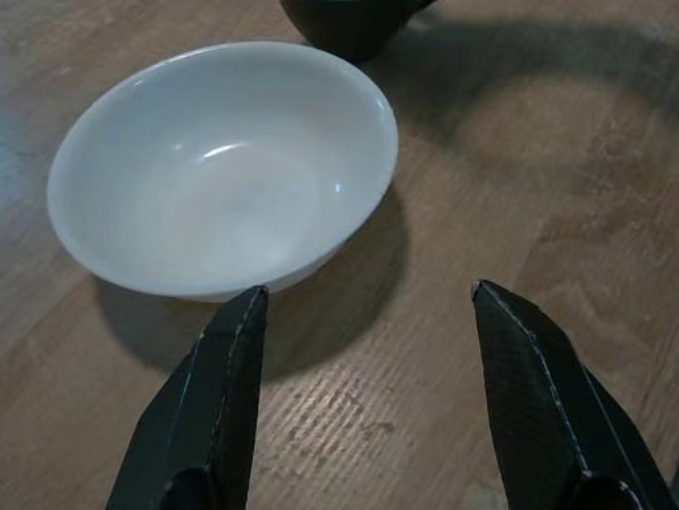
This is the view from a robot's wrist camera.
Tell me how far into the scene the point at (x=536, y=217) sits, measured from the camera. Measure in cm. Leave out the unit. 26.8
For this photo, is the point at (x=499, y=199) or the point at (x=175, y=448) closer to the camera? point at (x=175, y=448)
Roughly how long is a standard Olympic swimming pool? 50 metres
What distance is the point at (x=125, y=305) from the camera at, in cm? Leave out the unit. 24.9
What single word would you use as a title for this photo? Tableware
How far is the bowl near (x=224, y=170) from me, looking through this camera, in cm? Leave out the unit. 28.2
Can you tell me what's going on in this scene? An empty white bowl sits on a wooden surface, with part of a dark, rounded object behind it at the top edge. Two dark gripper fingers reach in from the bottom, spread apart with nothing between their tips.
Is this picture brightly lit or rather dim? It's rather dim, with soft shadows falling across the table.
